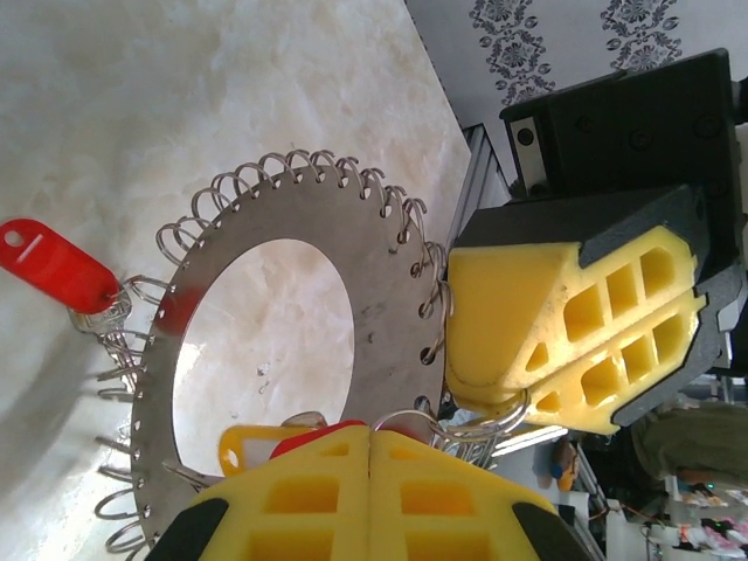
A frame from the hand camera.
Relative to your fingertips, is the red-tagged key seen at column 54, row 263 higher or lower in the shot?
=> Higher.
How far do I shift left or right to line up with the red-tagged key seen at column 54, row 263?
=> 0.126 metres to the left.
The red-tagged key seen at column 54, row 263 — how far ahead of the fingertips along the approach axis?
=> About 0.096 metres.
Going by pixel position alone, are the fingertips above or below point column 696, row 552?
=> Above.
